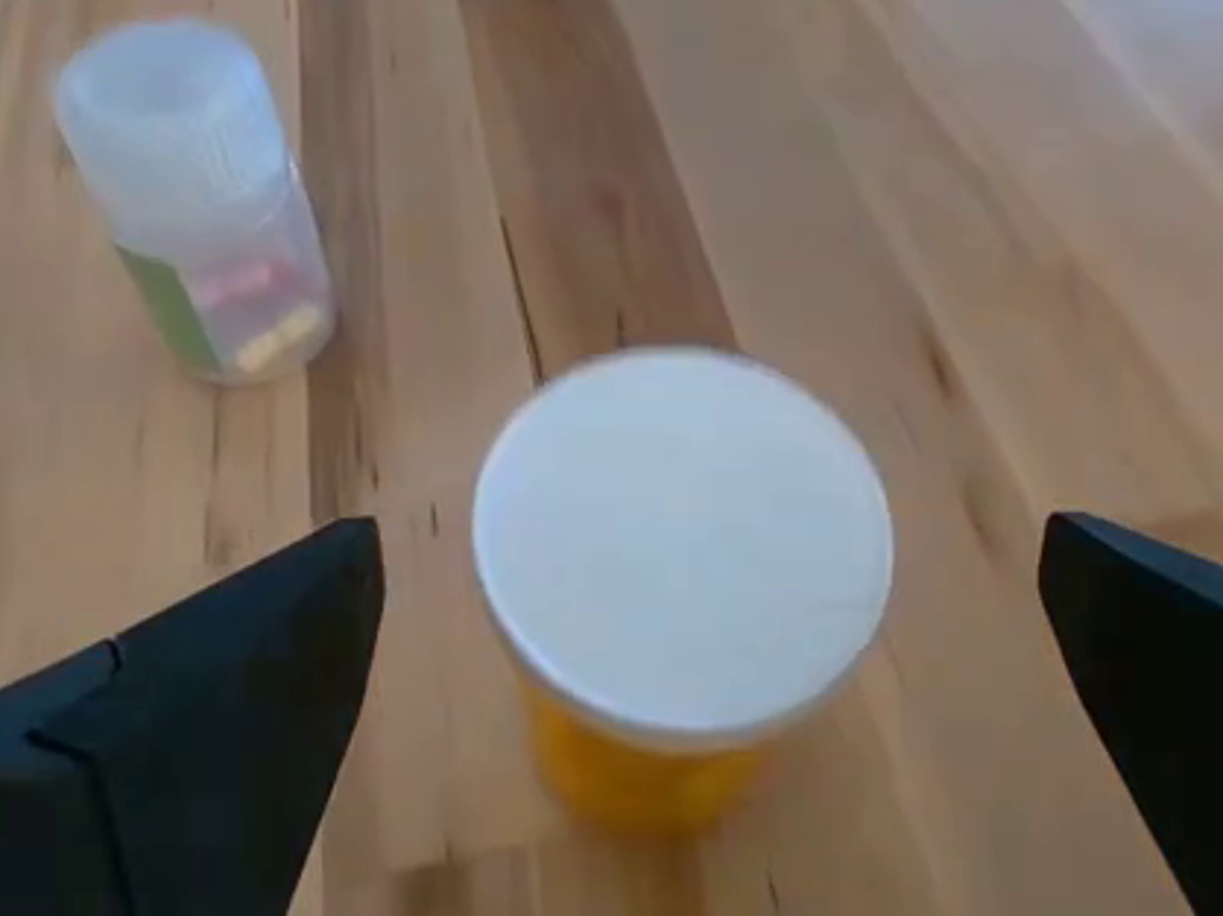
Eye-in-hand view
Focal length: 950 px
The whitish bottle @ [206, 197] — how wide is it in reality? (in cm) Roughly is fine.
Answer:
3 centimeters.
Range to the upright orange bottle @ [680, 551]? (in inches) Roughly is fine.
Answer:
4 inches.
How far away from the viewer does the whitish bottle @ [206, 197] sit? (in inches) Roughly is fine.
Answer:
6 inches.
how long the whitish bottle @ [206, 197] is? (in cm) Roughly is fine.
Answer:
7 centimeters.
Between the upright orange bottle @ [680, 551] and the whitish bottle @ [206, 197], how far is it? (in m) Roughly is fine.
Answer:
0.10 meters.
